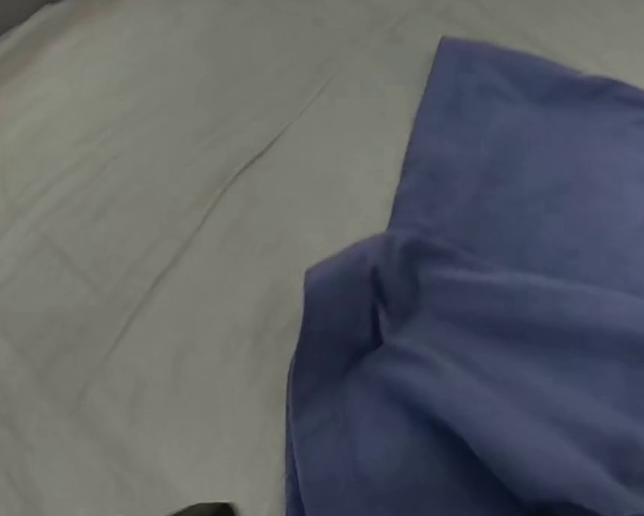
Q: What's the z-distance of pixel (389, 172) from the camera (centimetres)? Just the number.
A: 21.4
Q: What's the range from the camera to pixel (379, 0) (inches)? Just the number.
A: 15.0
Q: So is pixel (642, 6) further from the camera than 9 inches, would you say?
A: yes
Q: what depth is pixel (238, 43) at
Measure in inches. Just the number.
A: 12.5
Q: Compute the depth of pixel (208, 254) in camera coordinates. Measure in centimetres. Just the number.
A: 18.4
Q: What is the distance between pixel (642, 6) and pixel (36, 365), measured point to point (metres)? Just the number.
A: 0.919
